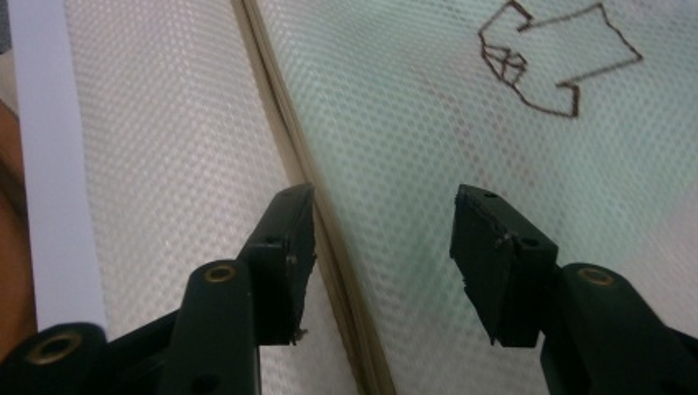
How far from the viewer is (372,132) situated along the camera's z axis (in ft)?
0.501

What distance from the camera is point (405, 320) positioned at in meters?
0.131

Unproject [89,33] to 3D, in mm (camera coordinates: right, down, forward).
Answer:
(-122, -77, 167)

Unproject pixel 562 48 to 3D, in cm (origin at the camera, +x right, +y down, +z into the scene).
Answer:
(9.9, -6.9, 16.4)

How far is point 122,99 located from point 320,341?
0.136 meters

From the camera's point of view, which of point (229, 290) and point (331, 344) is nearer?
point (229, 290)

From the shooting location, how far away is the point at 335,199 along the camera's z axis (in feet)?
0.473

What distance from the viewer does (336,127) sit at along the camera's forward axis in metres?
0.152

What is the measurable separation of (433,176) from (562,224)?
0.180 ft

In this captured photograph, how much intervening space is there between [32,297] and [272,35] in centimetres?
18.3

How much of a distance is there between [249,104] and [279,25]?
0.137ft

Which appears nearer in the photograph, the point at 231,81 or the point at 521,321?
the point at 521,321

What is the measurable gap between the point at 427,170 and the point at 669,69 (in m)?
0.118

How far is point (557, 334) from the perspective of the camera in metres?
0.065

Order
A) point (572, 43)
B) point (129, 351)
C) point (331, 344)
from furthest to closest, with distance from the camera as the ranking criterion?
point (572, 43), point (331, 344), point (129, 351)

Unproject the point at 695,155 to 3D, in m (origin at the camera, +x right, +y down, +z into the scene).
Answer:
(0.142, -0.017, 0.146)

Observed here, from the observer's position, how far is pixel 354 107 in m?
0.156

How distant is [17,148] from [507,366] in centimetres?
28.5

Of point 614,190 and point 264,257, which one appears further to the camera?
point 614,190

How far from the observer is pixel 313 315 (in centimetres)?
13.5

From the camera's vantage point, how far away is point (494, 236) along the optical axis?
0.257 feet

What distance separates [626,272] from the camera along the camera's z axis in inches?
5.43

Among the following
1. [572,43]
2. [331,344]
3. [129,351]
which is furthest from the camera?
[572,43]
